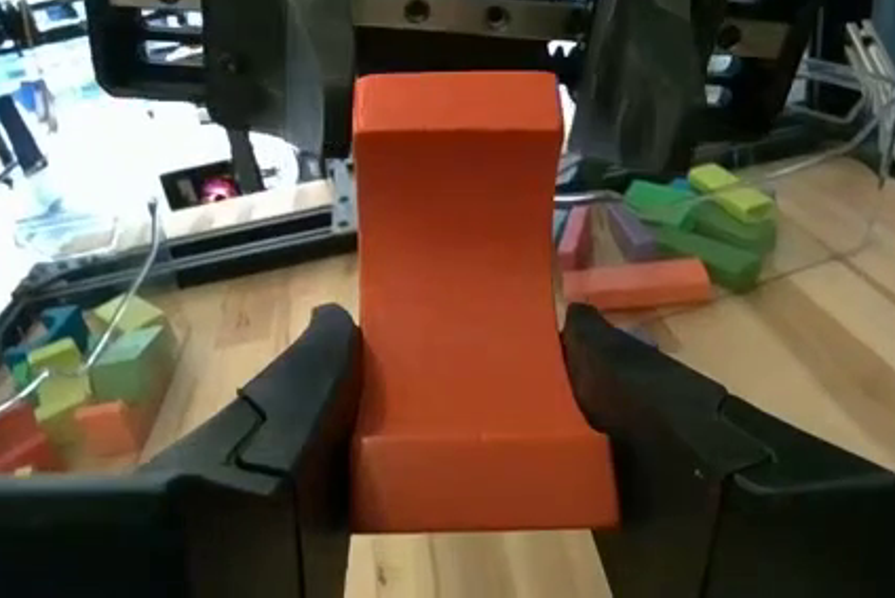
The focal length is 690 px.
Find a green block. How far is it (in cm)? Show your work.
Position in the image: (731, 263)
Edges: (658, 241), (759, 278)
Size in pixels = sqrt((759 - 658)**2 + (278 - 241)**2) = 108 px
Real size ~ 6.8 cm
Distance = focal length * real size / size in pixels = 690 * 6.8 / 108 = 43.4 cm
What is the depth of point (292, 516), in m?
0.060
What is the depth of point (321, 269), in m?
0.581
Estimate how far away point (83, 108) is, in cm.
381.2
